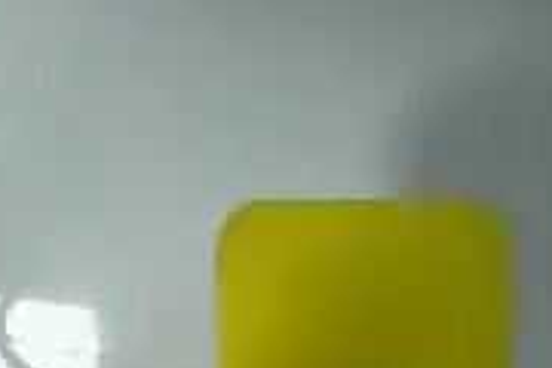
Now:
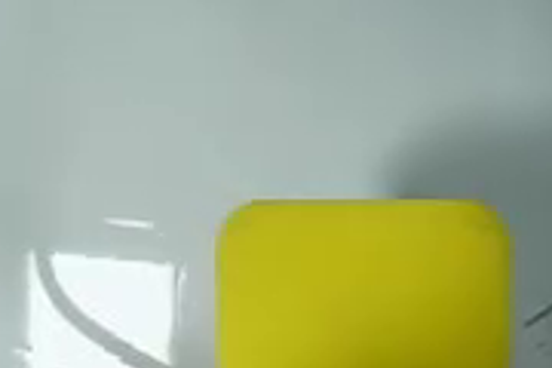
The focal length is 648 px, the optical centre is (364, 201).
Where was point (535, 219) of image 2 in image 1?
out of view
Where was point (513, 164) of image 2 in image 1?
out of view
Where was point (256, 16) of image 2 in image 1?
out of view
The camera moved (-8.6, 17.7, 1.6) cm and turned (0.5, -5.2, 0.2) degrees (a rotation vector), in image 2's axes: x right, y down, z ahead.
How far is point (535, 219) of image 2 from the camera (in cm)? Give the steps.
Same point in image 1: out of view, so can't triangulate
Depth ≈ 17.8 cm
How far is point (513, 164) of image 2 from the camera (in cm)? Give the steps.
Same point in image 1: out of view, so can't triangulate
Depth ≈ 17.8 cm
